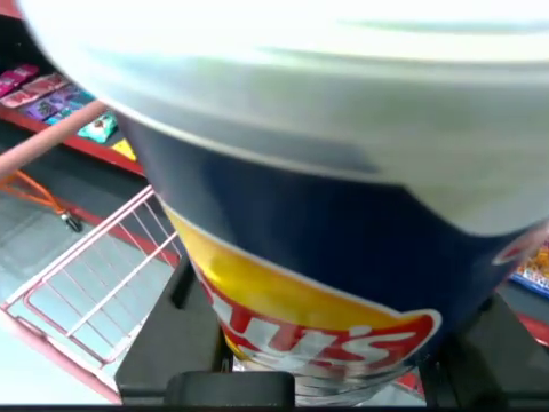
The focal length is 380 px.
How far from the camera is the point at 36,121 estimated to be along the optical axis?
1.293 meters

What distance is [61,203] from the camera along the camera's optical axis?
157.7 centimetres

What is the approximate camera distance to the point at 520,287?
2.393ft

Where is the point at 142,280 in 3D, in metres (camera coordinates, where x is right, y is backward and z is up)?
(-0.493, -1.401, -0.282)

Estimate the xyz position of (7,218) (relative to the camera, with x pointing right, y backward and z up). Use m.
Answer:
(-1.193, -1.695, -0.055)

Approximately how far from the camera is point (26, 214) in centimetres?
169.7

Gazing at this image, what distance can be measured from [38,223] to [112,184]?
1.271ft

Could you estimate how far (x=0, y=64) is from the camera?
1.607 m

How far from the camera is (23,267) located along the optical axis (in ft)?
5.044

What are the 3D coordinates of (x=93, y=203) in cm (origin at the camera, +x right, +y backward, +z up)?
(-75.3, -157.1, 1.0)

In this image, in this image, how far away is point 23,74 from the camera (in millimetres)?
1499

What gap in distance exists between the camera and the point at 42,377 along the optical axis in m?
1.266

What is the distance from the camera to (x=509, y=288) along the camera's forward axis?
2.385 feet
